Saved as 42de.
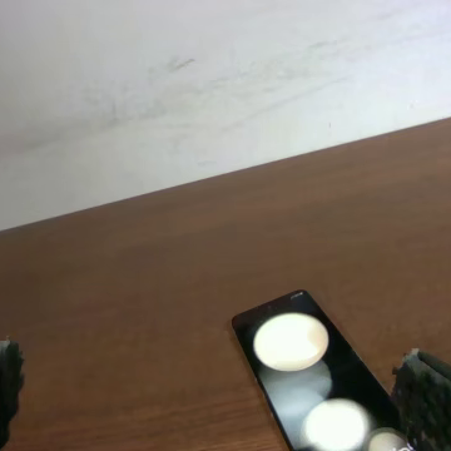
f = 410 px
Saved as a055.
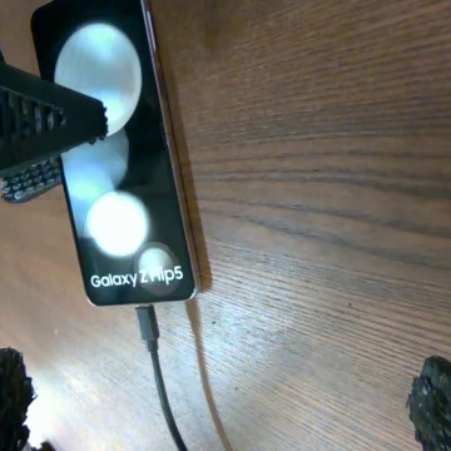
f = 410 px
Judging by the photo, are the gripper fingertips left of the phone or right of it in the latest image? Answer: Right.
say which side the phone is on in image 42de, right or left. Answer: Right.
